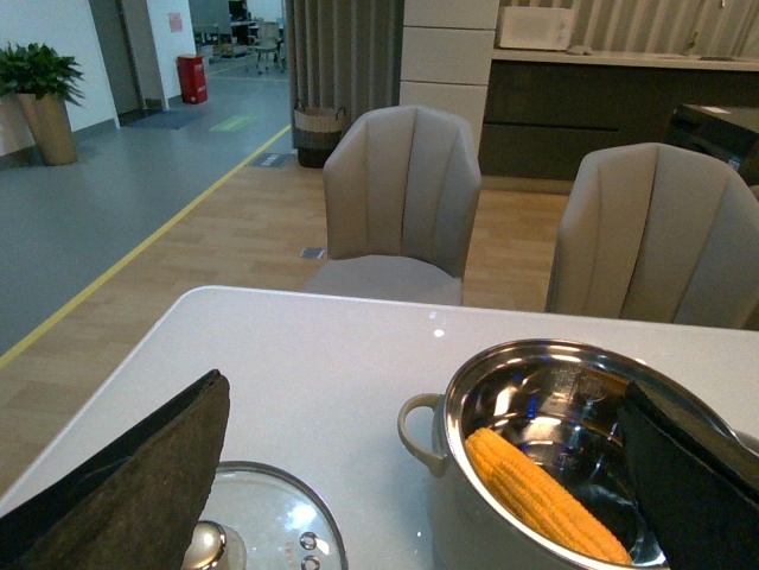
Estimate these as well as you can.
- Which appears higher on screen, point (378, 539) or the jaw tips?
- The jaw tips
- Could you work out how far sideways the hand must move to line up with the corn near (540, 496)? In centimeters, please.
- Right by 10.9 cm
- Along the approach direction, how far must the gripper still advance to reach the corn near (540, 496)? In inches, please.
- Approximately 5.7 in
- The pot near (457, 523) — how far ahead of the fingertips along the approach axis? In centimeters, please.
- Approximately 14.9 cm
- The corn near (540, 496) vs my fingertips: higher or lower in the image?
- Lower
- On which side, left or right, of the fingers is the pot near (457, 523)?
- Right
